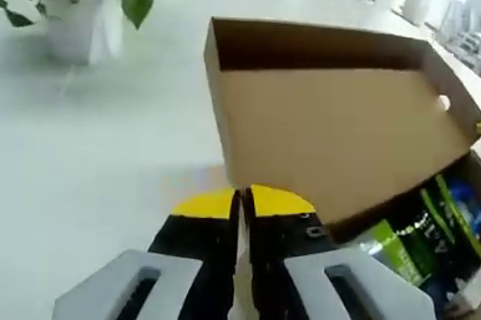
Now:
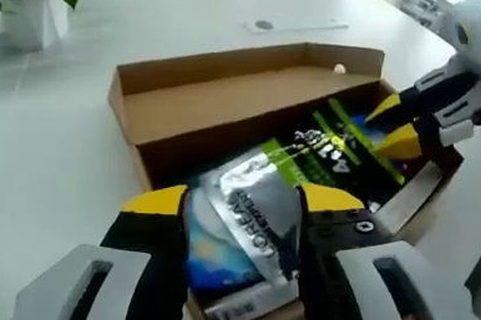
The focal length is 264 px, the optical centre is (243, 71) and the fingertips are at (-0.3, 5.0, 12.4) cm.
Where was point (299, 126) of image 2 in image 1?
[410, 209]
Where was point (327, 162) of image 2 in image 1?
[430, 243]
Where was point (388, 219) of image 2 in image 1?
[469, 295]
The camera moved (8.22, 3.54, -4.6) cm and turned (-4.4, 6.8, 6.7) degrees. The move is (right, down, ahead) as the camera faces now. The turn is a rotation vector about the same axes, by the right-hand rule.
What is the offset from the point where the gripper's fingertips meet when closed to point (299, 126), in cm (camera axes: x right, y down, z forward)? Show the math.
Same point in image 1: (410, 209)
Lens distortion: too large to triangulate
Depth: about 25.2 cm
Right of the camera: about 5.5 cm
Down from the camera: about 5.4 cm
Offset = (right, down, depth) - fingertips = (5.5, 5.4, 25.2) - (-0.3, 5.0, 12.4) = (5.8, 0.4, 12.8) cm
Between the fingers? no
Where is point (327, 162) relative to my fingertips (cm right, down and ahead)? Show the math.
Same point in image 1: (430, 243)
Lens distortion: too large to triangulate
Depth: about 22.4 cm
Right of the camera: about 7.7 cm
Down from the camera: about 8.4 cm
Offset = (right, down, depth) - fingertips = (7.7, 8.4, 22.4) - (-0.3, 5.0, 12.4) = (8.0, 3.4, 10.0) cm
Between the fingers? no
